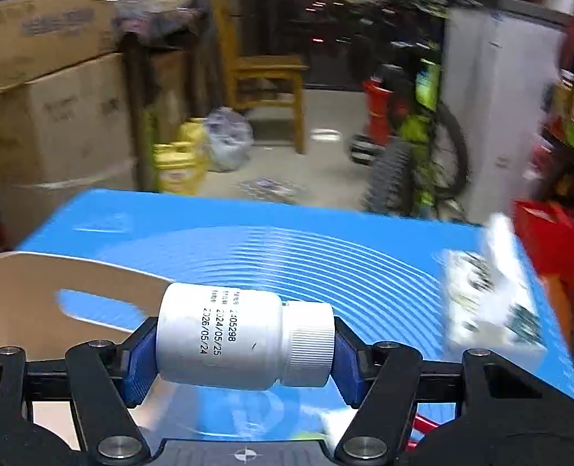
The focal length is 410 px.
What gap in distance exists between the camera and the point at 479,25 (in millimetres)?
1262

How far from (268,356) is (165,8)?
144.9 cm

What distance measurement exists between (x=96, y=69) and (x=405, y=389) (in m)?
1.15

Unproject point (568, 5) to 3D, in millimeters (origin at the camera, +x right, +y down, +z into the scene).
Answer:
(1389, -1076, 1442)

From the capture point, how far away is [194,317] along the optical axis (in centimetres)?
11.3

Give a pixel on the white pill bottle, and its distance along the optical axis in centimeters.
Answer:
(244, 344), 11.2 centimeters

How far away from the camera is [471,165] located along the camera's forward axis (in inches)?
57.04

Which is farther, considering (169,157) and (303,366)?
(169,157)

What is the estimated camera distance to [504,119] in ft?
4.07

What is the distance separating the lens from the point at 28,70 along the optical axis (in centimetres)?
74.1

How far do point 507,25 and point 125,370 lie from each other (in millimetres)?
1422

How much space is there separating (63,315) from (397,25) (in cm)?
127.4

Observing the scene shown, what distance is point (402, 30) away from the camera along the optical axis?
47.38 inches

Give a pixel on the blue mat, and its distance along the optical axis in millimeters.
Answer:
[303,240], 527 millimeters

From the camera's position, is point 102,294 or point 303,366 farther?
point 102,294

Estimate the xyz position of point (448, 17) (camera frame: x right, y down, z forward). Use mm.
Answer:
(750, -960, 1599)

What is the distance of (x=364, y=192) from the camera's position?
1.67m

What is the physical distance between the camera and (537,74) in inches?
44.05

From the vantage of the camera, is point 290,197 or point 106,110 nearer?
point 106,110
